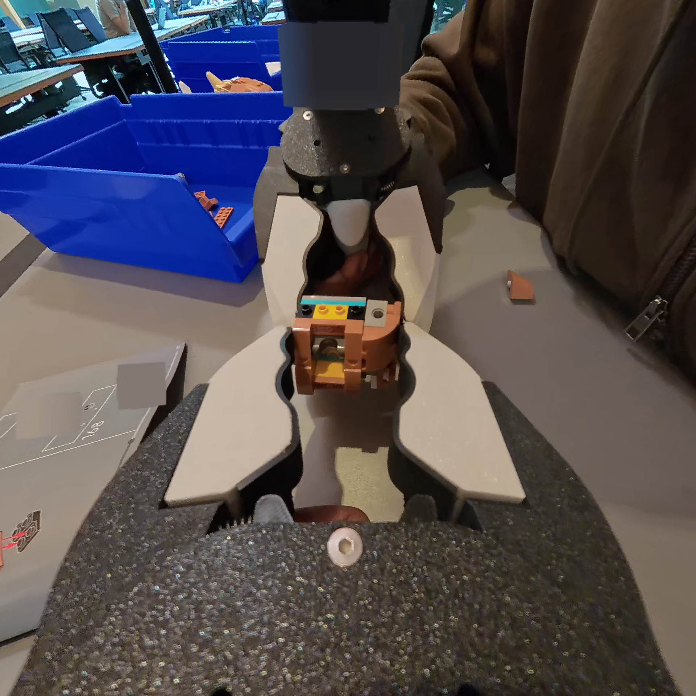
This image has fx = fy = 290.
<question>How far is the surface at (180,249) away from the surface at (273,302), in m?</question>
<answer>around 0.169 m</answer>
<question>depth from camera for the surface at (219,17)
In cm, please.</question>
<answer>around 430.9 cm</answer>
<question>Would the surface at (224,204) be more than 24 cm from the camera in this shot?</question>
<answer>yes</answer>
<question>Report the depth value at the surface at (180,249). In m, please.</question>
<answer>around 0.262 m</answer>
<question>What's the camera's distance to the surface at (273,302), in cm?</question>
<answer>around 15.2 cm</answer>
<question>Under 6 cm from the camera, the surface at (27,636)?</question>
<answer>no</answer>
